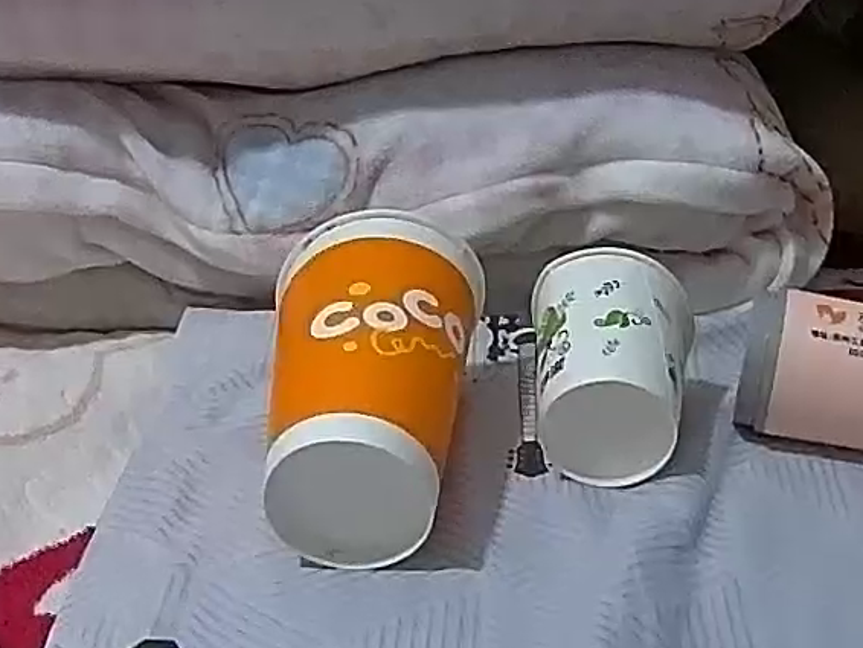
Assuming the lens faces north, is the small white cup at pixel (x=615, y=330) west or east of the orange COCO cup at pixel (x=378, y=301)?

East.

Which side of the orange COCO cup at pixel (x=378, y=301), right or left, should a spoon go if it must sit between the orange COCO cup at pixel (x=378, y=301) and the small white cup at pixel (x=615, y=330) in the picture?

Right.

